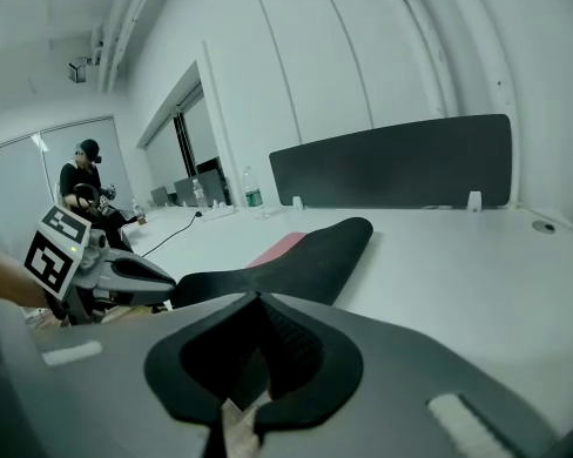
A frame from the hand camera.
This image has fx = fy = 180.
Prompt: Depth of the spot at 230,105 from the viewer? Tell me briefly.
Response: The depth of the spot at 230,105 is 0.802 m.

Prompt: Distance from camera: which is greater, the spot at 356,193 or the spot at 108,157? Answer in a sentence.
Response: Checking the spot at 356,193 against the spot at 108,157, the farther from the camera turns out to be the spot at 108,157.

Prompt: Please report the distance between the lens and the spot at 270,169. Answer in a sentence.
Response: Along the camera's viewing axis, the spot at 270,169 is 0.857 m out.

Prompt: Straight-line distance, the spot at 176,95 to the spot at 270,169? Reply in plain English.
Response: Straight-line distance, the spot at 176,95 to the spot at 270,169: 1.217 m.

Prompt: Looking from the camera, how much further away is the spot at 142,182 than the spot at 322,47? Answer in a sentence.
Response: The distance from the camera to the spot at 142,182 exceeds that to the spot at 322,47 by 1.714 m.

